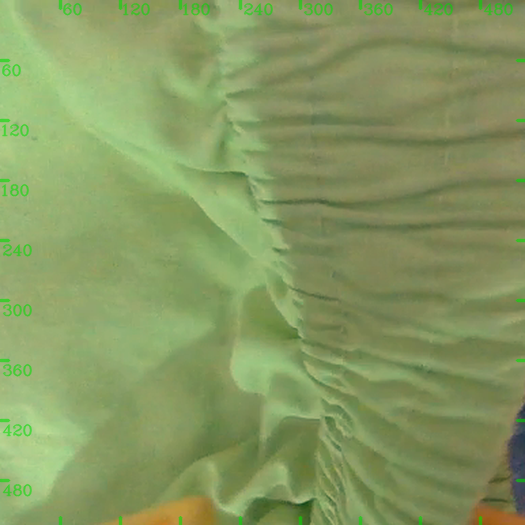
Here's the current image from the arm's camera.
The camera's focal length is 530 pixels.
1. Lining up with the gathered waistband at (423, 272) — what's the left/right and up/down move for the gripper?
Move the gripper 14 mm right and 47 mm up.
